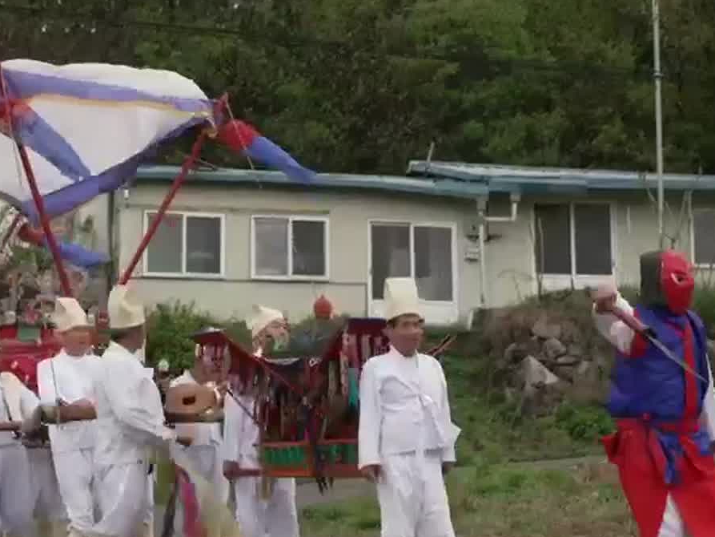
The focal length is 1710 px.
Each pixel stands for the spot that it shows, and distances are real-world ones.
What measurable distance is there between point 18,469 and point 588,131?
3.95m

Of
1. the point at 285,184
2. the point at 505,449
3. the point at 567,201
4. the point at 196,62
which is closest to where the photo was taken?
the point at 196,62

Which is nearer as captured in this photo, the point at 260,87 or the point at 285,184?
the point at 260,87

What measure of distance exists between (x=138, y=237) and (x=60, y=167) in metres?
0.42

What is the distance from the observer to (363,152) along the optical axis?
582 cm

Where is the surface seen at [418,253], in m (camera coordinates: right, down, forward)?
(0.30, -0.07, 8.56)

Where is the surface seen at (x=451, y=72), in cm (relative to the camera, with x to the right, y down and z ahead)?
(31, -65, 567)

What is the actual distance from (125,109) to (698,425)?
2417mm

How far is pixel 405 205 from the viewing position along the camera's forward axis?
7.09 metres

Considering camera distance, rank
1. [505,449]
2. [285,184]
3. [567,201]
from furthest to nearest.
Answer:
[505,449], [567,201], [285,184]

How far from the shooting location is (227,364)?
7.91 meters

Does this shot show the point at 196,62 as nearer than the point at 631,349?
Yes

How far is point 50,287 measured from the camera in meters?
8.13

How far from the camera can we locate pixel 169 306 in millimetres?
7668

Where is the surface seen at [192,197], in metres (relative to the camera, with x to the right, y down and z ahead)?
(-0.65, -0.28, 6.80)

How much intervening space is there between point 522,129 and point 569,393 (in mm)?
3944

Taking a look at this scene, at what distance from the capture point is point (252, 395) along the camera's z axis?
26.7 ft

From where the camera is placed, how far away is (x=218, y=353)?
7.83m

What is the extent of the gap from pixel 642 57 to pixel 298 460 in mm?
2615

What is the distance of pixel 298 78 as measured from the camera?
16.7ft

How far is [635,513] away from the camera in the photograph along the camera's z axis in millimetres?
6418

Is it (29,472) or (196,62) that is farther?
(29,472)

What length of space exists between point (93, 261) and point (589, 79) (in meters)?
2.48
